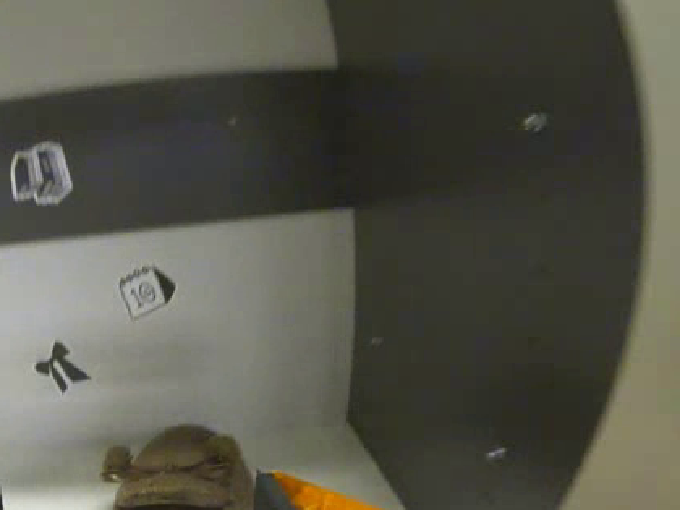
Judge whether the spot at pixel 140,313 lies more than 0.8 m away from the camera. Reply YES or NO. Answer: NO
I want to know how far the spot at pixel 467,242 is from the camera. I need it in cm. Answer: Around 26.2 cm
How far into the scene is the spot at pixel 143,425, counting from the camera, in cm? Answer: Around 39.6 cm
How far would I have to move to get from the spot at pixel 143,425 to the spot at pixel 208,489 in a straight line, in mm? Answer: Around 175 mm
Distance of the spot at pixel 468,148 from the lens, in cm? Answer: Around 24.8 cm
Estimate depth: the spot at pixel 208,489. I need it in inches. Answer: Around 9.9 in
